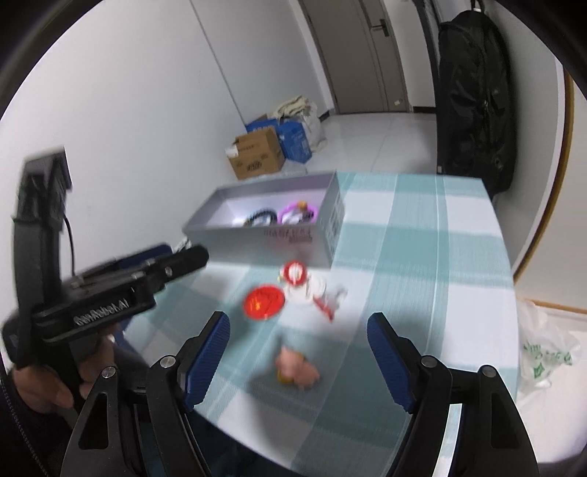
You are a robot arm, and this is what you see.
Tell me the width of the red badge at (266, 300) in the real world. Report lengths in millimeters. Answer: Best guess: 42 millimetres.
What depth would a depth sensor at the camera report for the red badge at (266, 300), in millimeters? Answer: Its depth is about 218 millimetres.
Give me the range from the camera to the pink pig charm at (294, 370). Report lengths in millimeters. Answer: Somewhere near 148 millimetres.
